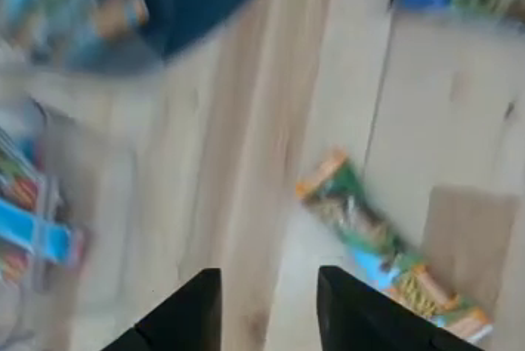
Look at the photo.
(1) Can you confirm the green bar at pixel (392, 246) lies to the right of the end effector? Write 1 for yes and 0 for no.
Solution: 1
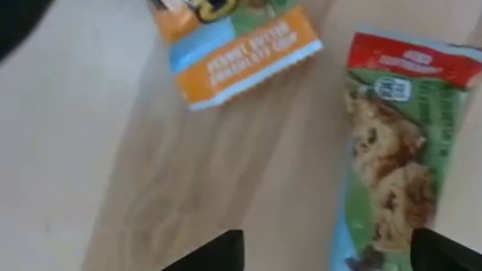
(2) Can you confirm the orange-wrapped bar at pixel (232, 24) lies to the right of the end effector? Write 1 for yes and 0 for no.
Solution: 0
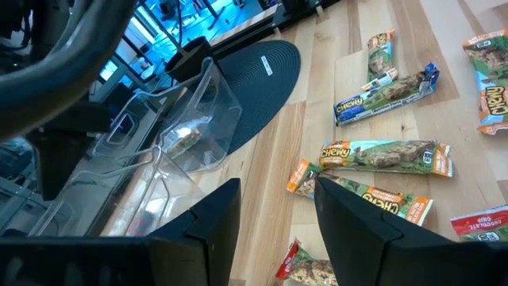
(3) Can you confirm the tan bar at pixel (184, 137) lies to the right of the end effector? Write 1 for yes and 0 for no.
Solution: 0
